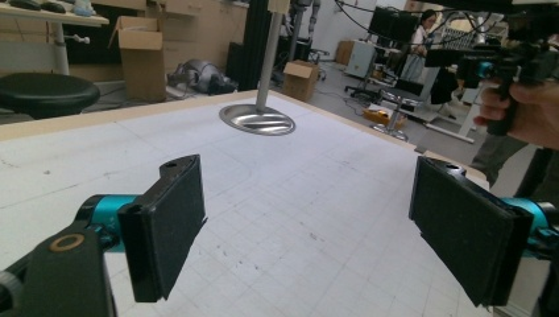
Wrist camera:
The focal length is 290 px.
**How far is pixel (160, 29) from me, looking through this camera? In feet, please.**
Approx. 7.8 ft.

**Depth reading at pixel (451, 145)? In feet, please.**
Approx. 9.1 ft.

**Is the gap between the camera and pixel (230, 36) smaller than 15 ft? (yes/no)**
Yes.

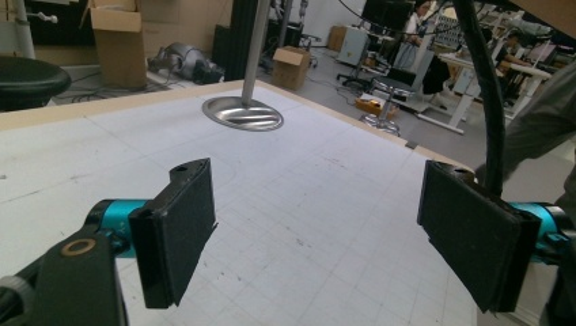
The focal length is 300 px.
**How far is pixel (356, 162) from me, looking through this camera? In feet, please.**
Approx. 1.5 ft.

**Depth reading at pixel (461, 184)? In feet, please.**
Approx. 0.3 ft.

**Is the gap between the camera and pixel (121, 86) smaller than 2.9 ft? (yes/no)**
No.

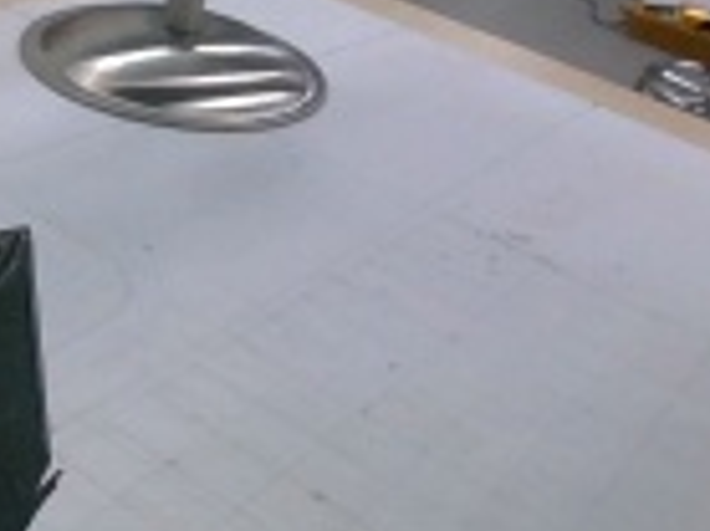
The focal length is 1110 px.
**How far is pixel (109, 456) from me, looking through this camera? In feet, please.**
Approx. 1.0 ft.

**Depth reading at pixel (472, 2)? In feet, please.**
Approx. 9.6 ft.

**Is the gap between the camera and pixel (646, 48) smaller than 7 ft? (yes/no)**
No.

